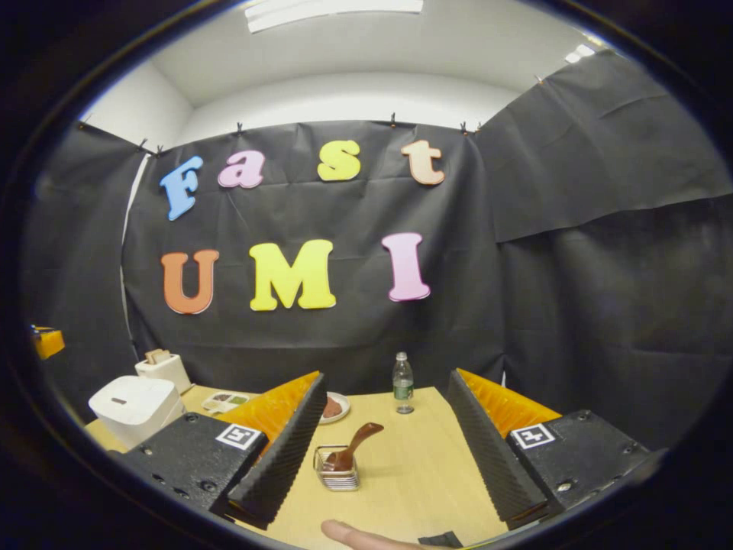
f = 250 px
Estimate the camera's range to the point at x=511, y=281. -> roughly 89.7 centimeters
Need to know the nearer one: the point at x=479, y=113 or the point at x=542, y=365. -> the point at x=542, y=365
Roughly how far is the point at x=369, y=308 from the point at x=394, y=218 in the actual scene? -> roughly 42.4 centimeters
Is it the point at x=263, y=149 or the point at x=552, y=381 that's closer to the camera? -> the point at x=552, y=381
